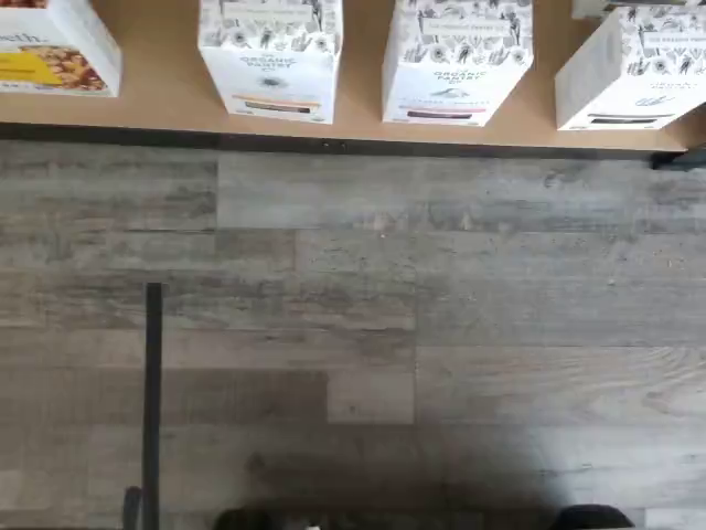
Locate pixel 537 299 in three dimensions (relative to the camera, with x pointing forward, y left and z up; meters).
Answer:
(0.831, -0.219, -0.028)

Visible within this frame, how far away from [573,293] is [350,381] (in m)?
0.30

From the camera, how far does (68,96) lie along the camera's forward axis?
0.75 meters

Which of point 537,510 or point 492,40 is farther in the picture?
point 537,510

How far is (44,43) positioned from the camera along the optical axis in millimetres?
616

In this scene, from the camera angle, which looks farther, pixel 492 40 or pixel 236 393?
pixel 236 393

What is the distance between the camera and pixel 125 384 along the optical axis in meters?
0.80

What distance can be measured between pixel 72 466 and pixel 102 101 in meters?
0.42

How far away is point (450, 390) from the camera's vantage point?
81.4 cm

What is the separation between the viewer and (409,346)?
0.82m

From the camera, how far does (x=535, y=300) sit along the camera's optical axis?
2.725ft

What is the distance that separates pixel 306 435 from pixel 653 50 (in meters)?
0.55

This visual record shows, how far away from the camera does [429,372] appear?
81.5 centimetres

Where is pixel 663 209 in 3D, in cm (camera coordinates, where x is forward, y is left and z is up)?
(85.2, -38.3, 8.6)

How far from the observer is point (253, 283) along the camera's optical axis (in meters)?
0.82

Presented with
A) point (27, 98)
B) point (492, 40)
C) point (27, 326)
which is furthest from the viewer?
point (27, 326)

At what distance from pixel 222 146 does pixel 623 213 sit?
51.2 cm

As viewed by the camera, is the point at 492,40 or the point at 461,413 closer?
the point at 492,40

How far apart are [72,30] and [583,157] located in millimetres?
593

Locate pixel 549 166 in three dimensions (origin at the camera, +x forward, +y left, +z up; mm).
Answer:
(849, -239, 141)

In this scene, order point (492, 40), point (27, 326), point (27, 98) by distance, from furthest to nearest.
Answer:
point (27, 326) → point (27, 98) → point (492, 40)

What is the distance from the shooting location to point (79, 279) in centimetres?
80.6

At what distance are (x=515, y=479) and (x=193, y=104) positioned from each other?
583 millimetres
